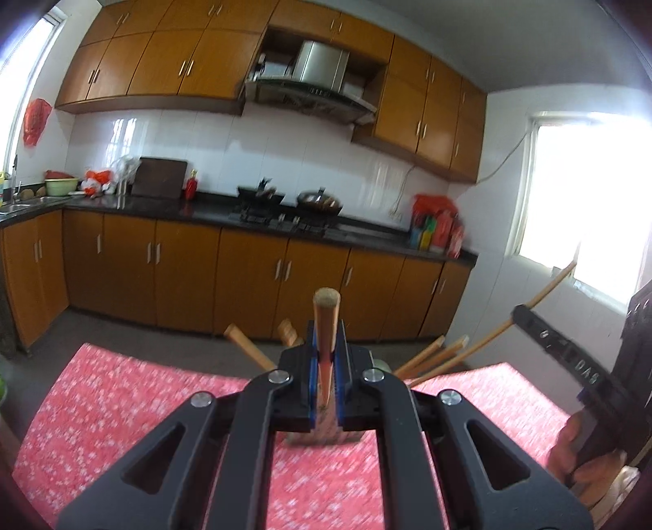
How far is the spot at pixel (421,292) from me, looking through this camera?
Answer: Roughly 178cm
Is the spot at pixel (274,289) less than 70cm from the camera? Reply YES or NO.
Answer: NO
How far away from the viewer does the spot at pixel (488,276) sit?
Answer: Roughly 173cm
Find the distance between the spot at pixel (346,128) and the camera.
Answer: Roughly 181cm
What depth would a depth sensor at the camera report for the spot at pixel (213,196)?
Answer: Roughly 166cm
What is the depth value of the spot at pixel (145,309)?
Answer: Roughly 123cm
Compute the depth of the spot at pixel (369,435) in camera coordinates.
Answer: Roughly 37cm
